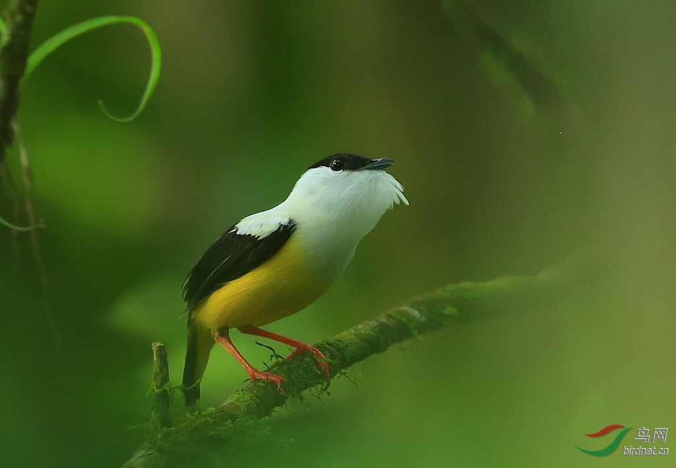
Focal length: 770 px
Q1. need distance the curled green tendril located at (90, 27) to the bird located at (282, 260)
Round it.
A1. The bird located at (282, 260) lies at a distance from the curled green tendril located at (90, 27) of about 10 cm.

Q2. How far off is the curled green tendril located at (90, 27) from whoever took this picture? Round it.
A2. Along the camera's viewing axis, the curled green tendril located at (90, 27) is 25 cm out.

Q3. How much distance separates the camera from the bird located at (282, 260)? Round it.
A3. The range from the camera to the bird located at (282, 260) is 25 cm.

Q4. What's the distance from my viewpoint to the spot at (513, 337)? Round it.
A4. The depth at the spot at (513, 337) is 28 cm.

